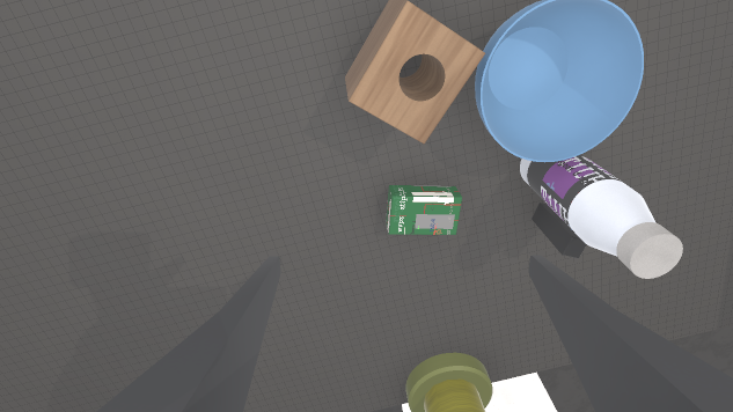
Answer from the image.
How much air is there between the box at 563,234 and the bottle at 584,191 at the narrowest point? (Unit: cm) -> 1.4 centimeters
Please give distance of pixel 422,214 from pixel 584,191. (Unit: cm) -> 12.1 centimeters
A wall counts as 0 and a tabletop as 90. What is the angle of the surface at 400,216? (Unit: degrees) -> 90°
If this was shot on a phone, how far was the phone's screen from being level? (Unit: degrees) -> 28°
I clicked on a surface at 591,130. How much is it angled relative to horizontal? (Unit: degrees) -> 79°
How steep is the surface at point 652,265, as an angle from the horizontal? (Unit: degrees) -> 0°
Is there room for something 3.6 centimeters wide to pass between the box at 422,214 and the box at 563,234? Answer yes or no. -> yes
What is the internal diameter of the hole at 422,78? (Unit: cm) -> 2.8 centimeters
